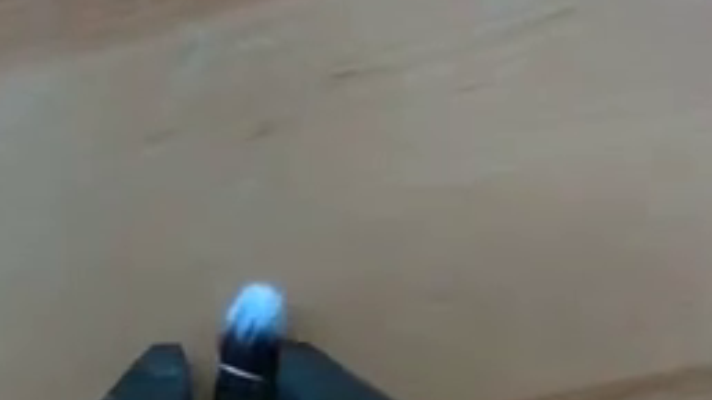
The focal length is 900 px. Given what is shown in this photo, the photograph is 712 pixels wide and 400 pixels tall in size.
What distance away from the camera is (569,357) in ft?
0.372

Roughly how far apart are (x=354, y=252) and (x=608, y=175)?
3.0cm

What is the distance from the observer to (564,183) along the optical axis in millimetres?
111

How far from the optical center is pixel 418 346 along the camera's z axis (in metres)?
0.110

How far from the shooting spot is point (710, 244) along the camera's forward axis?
4.50 inches

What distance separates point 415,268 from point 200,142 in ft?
0.096

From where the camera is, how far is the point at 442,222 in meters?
0.109

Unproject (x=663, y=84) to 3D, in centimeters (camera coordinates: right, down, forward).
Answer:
(3.4, -1.3, 11.1)

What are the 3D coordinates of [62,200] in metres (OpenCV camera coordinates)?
(-0.034, 0.000, 0.102)

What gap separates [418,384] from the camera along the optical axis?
0.111 meters

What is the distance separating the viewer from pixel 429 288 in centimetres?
11.0

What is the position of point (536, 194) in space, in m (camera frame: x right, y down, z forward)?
(0.020, -0.001, 0.110)

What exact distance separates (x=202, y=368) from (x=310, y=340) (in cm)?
1.3

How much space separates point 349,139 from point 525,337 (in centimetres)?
3.2

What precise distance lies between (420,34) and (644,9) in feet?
0.081

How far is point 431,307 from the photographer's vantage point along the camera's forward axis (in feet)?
0.361

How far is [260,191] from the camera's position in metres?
0.105
